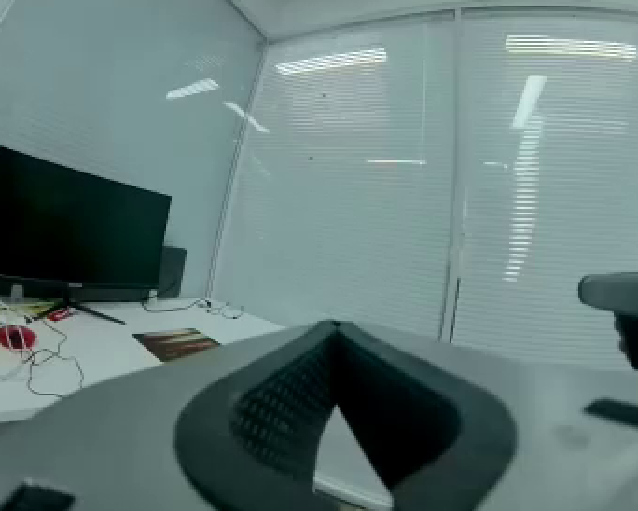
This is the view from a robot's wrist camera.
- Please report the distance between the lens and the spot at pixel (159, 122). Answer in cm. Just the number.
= 107.5
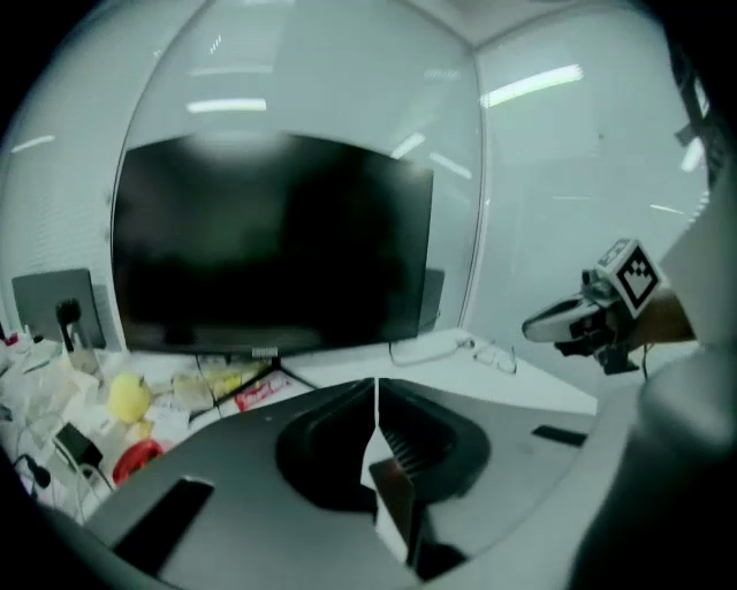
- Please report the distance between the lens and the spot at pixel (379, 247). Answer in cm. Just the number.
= 29.9
